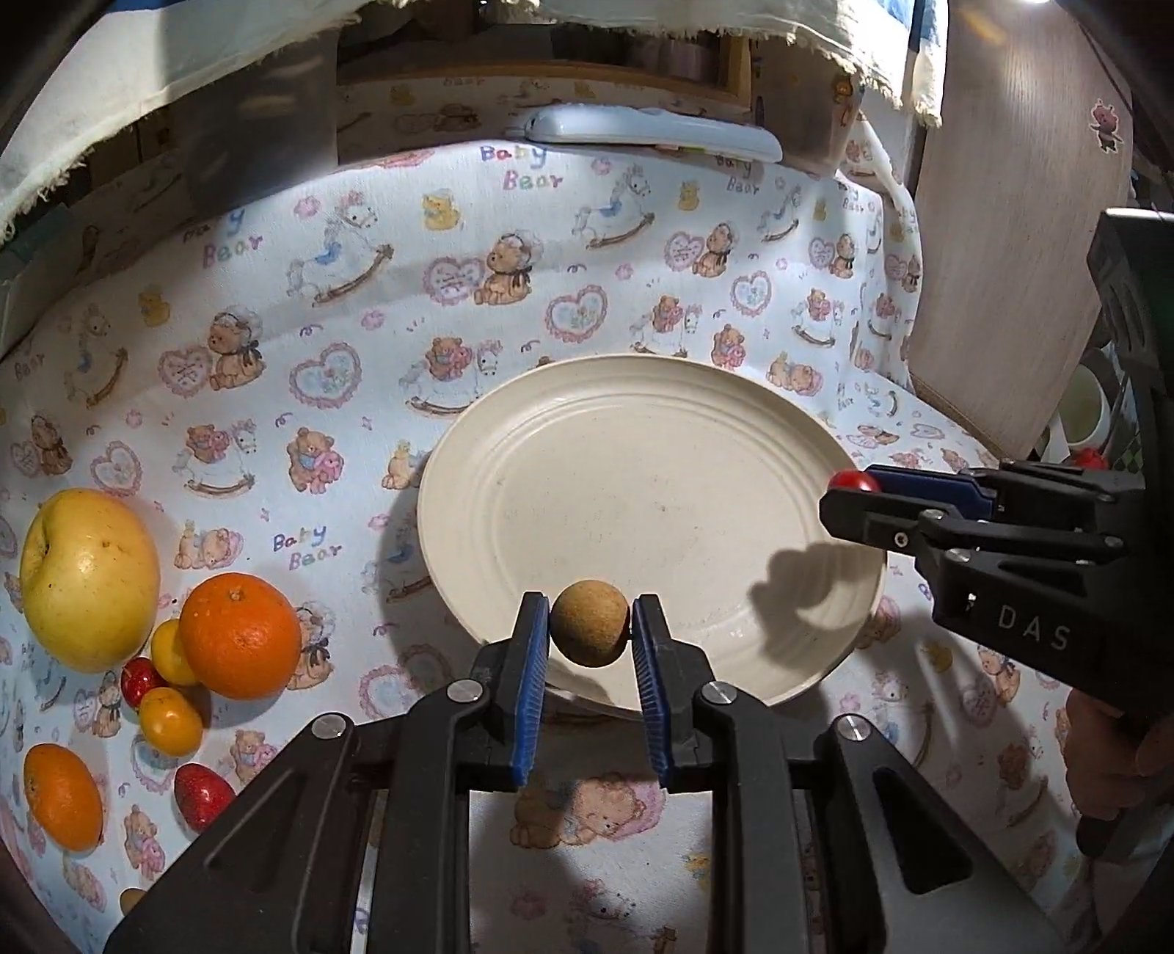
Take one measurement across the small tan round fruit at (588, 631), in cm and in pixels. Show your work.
Actual span: about 2.3 cm
Opposite edges: (586, 666), (592, 580)
Apparent span = sqrt((592 - 586)^2 + (666 - 580)^2) = 86 px
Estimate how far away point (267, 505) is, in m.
0.186
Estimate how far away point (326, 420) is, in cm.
19.3
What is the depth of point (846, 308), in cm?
28.8
